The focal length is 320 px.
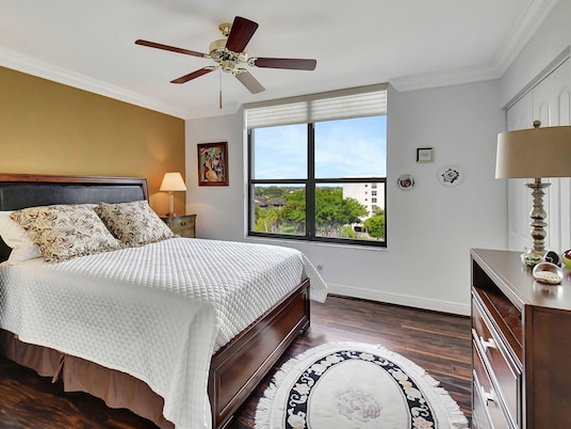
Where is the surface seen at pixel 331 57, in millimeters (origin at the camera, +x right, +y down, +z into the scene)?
(410, -1427, 2933)

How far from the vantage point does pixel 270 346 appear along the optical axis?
2.18 metres

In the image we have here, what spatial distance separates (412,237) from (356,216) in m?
0.67

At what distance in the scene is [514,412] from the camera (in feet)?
3.49

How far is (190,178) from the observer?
15.5 feet

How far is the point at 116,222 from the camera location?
291 cm

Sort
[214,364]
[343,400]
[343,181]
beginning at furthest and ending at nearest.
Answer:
[343,181]
[343,400]
[214,364]

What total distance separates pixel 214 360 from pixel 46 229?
5.69ft

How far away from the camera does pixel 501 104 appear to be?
10.4ft

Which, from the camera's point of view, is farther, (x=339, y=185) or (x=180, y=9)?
(x=339, y=185)

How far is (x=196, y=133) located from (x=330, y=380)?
12.4 feet

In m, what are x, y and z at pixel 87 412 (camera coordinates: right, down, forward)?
(-1.15, 1.15, 1.75)

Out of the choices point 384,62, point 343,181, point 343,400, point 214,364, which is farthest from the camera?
point 343,181

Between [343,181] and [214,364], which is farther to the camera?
[343,181]

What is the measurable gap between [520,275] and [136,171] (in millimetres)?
3926

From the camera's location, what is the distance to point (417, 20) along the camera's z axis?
2358 millimetres

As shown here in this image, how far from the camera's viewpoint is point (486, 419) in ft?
4.69

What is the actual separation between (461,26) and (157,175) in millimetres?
3639

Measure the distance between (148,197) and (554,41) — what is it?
4027mm

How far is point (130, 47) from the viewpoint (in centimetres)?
258

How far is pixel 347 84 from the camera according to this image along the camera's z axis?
3.64 meters

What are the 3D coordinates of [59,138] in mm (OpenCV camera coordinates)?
(-2289, -768, 3048)

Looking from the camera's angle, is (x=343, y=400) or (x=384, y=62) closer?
(x=343, y=400)
